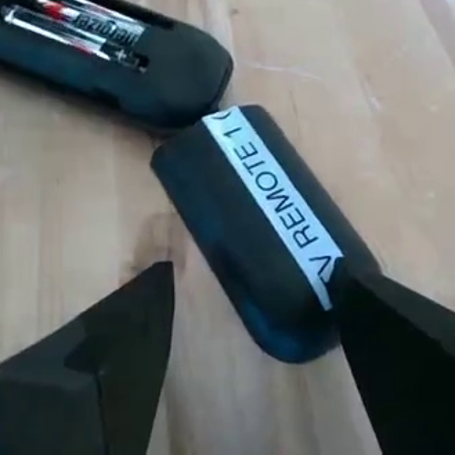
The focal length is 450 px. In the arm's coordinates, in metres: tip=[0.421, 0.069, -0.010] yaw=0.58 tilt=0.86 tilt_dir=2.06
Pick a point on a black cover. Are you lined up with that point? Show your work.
Black cover: at (252, 234)
Spot straight below the gripper: (258, 283)
Gap right in the image ~ -0.003 m
Gap up in the image ~ 0.009 m
Image right, in the arm's axes = (cos(yaw), sin(yaw)) = (cos(0.58), sin(0.58)) = (0.836, 0.548)
Image up, in the arm's axes = (-sin(yaw), cos(yaw)) = (-0.548, 0.836)
Move = gap right * image right + gap up * image up = -0.003 * (0.836, 0.548) + 0.009 * (-0.548, 0.836) = (-0.007, 0.006) m
New position = tip + move = (0.421, 0.069) + (-0.007, 0.006) = (0.414, 0.075) m
Distance to move = sqrt((-0.007)**2 + 0.006**2) = 0.009 m
Lined up (within 0.02 m)? 0.009 < 0.02, so yes
